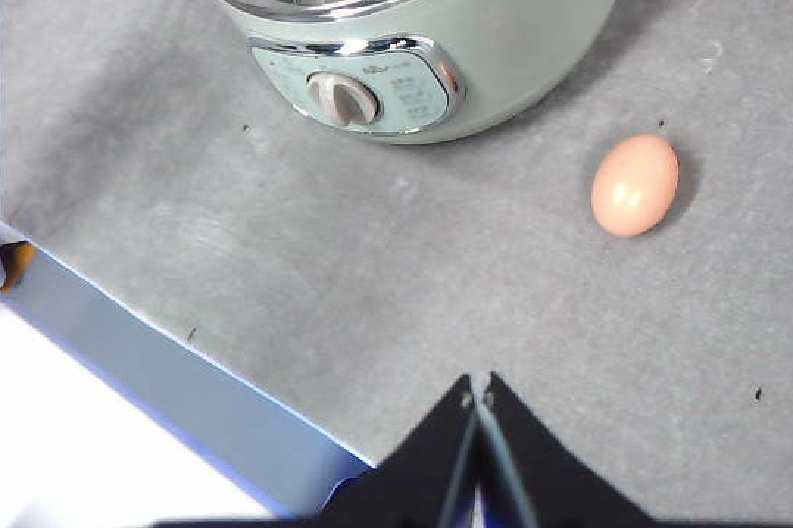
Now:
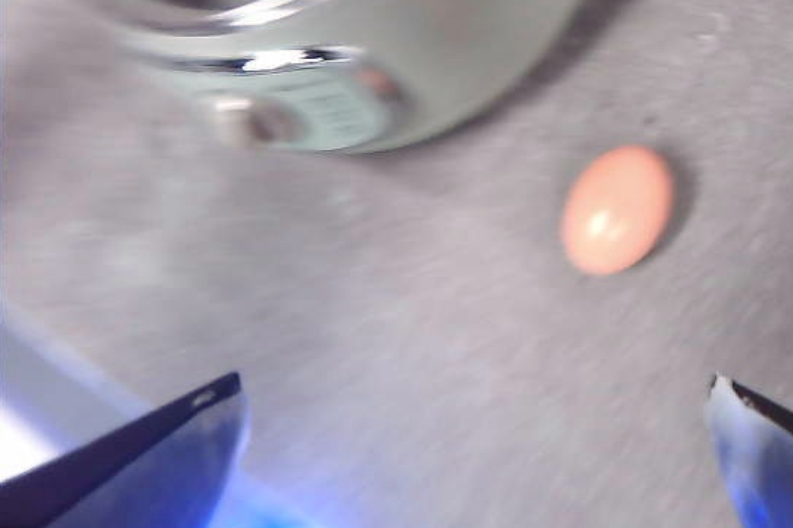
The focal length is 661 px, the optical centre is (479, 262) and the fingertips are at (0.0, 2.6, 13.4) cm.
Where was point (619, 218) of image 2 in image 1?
[637, 192]
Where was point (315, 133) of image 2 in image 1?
[393, 113]
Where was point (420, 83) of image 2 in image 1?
[476, 78]
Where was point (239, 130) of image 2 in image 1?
[327, 108]
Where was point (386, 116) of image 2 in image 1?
[450, 103]
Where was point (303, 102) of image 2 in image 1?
[386, 83]
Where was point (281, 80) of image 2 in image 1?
[369, 62]
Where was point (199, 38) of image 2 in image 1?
[300, 24]
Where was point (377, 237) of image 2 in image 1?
[430, 216]
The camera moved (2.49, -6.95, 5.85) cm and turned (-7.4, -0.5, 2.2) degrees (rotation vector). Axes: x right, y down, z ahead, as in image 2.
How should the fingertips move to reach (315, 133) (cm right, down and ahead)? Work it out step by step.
In image 1: (393, 113)
Lens distortion: small
With the camera's turn undone = (393, 113) rotated by (7.4, 0.5, -2.2) degrees = (388, 24)
Shift in y = 24 - 133 = -109 px
Pixels from centre = 24 - 262 = -238 px
Depth = (focal length * move down - pixels from centre * move ahead) / shift = (661 * (-6.95) - (-238) * 5.85) / (-109) = (-4593.95 - (-1392.3)) / (-109) = -3201.65 / (-109) = 29.4 cm
Right of the camera = (x - centre x) * depth / focal length = (315 - 479) * 29.4 / 661 = -7.3 cm
Down from the camera = (y - centre y) * depth / focal length = (133 - 262) * 29.4 / 661 = -5.7 cm
From the fingertips = (right, down, depth) - fingertips = (-7.3, -5.7, 29.4) - (0.0, 2.6, 13.4) = (-7.3, -8.3, 16.0) cm
Between the fingers? no
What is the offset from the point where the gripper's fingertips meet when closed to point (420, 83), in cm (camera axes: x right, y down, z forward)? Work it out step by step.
In image 1: (476, 78)
Lens distortion: small
With the camera's turn undone = (476, 78) rotated by (7.4, 0.5, -2.2) degrees = (473, -18)
Shift in y = -18 - 83 = -101 px
Pixels from centre = -18 - 262 = -280 px
Depth = (focal length * move down - pixels from centre * move ahead) / shift = (661 * (-6.95) - (-280) * 5.85) / (-101) = (-4593.95 - (-1638)) / (-101) = -2955.95 / (-101) = 29.3 cm
Right of the camera = (x - centre x) * depth / focal length = (420 - 479) * 29.3 / 661 = -2.6 cm
Down from the camera = (y - centre y) * depth / focal length = (83 - 262) * 29.3 / 661 = -7.9 cm
From the fingertips = (right, down, depth) - fingertips = (-2.6, -7.9, 29.3) - (0.0, 2.6, 13.4) = (-2.6, -10.5, 15.9) cm
Between the fingers? no
